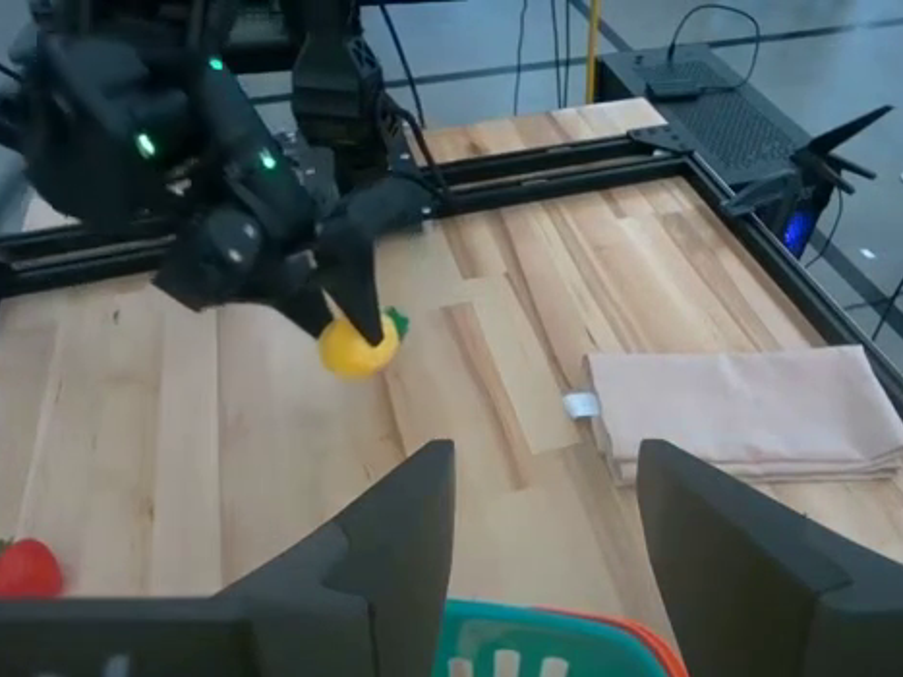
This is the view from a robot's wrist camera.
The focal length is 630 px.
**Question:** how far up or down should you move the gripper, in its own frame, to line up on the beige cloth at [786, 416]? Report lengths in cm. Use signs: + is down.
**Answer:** 16.6

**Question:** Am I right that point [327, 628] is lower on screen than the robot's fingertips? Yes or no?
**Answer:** yes

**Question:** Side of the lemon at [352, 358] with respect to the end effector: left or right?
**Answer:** left

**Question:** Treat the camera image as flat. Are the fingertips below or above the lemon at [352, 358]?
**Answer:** below

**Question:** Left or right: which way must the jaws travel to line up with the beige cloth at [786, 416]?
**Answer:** right

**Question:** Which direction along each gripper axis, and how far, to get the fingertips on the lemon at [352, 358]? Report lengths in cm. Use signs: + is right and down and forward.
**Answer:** [-11.6, 11.0, 33.1]

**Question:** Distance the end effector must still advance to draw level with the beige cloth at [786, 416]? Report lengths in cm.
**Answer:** 34.9

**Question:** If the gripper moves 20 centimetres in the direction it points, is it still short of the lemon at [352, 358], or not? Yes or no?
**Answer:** yes

